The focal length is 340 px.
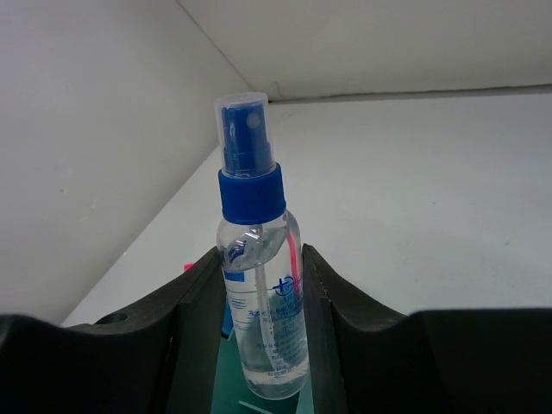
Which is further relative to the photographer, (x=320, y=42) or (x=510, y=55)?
(x=320, y=42)

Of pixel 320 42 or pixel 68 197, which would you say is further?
pixel 68 197

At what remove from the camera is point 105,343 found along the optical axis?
0.144 ft

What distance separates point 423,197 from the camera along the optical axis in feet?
1.06

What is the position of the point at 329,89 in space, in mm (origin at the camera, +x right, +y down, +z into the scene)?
(90, -207, 587)

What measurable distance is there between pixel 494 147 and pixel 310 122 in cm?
31.6

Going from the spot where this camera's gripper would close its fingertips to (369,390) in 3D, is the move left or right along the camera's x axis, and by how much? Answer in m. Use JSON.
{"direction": "right", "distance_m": 0.019}

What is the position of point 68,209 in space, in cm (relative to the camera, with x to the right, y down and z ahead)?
(-43.5, -0.1, 70.2)

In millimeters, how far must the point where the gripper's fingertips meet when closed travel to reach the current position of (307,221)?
267

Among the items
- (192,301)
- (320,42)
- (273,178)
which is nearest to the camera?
(192,301)

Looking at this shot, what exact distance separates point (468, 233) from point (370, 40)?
0.29 m

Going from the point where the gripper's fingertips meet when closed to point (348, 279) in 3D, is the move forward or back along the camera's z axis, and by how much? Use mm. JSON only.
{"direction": "forward", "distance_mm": 170}

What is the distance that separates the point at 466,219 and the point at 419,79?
0.755 ft

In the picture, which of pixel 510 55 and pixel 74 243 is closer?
pixel 510 55

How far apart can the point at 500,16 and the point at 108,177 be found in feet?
2.34

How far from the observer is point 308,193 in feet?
1.47

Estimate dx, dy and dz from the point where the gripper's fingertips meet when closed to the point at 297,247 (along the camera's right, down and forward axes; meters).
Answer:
(0.013, -0.005, -0.016)

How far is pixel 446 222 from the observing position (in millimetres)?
292

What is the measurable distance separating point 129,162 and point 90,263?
0.780ft

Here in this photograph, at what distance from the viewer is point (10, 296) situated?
68.5cm

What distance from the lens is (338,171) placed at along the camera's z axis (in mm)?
438

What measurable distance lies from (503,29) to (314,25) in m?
0.25

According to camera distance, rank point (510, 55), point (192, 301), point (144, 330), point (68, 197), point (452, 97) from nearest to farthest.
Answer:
point (144, 330)
point (192, 301)
point (510, 55)
point (452, 97)
point (68, 197)

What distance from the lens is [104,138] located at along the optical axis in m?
0.71

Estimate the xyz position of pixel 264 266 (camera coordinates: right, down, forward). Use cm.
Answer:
(-0.5, 2.1, 12.3)

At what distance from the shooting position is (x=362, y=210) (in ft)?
1.20

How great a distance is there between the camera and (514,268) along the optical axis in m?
0.23
